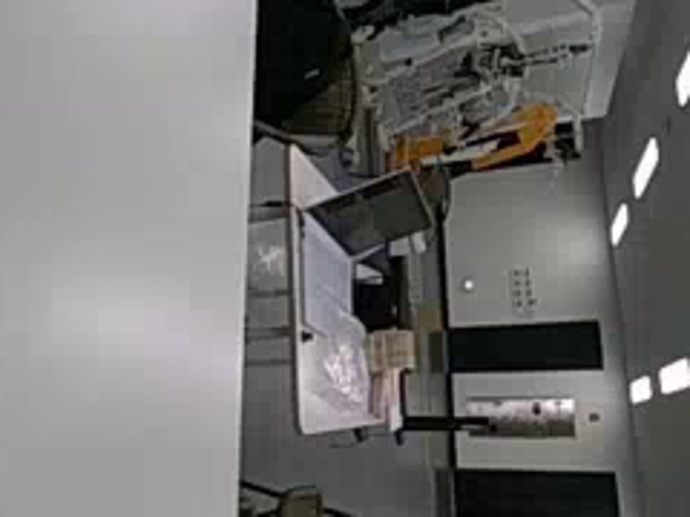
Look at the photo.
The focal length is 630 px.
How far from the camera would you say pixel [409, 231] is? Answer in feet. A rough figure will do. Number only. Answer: 5
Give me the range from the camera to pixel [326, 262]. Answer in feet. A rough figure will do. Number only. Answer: 5
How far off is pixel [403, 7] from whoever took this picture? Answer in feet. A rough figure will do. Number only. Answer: 11
